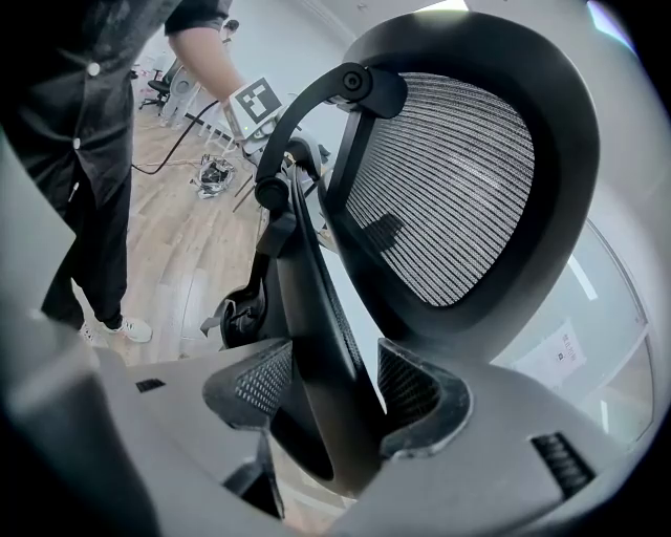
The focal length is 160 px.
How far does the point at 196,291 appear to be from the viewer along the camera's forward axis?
2.465ft

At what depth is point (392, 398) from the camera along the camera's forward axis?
0.268 feet

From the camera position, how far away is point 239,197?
4.683 feet

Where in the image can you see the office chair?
[314, 314]

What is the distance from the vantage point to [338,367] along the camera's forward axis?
0.095 metres

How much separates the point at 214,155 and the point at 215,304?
5.560ft

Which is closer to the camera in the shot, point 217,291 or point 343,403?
point 343,403

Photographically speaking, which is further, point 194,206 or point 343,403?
point 194,206

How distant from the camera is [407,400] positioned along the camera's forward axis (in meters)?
0.071

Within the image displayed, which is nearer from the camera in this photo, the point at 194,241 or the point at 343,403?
the point at 343,403

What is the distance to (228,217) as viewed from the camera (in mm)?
1203

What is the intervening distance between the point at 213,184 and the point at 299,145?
5.029 ft

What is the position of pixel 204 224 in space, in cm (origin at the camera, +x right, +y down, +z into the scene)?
(-102.9, -32.4, 99.6)

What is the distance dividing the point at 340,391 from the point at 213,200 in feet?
5.596

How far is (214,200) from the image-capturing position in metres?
1.169

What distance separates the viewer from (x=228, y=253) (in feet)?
3.411

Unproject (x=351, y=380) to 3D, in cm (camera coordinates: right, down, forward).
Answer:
(0.9, 7.4, 9.0)

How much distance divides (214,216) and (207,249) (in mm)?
364
